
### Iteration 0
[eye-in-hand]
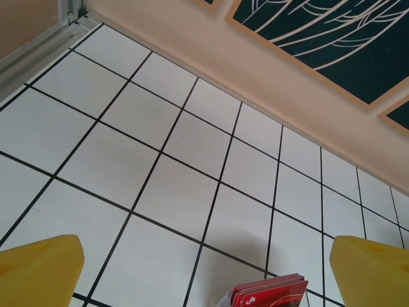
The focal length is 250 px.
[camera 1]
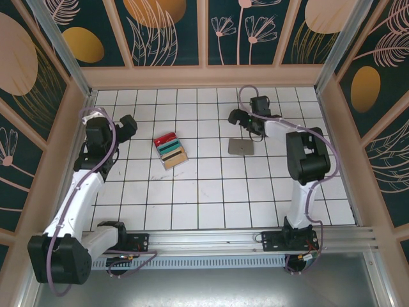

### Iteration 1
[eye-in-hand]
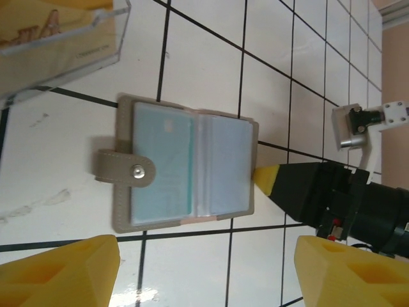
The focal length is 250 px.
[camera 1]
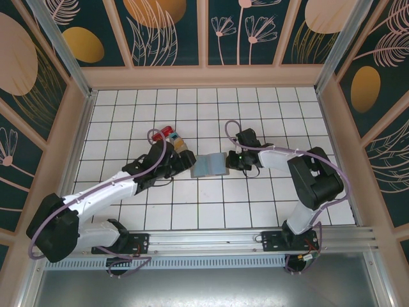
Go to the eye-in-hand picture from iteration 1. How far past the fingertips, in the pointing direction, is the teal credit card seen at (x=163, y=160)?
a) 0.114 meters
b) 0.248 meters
a)
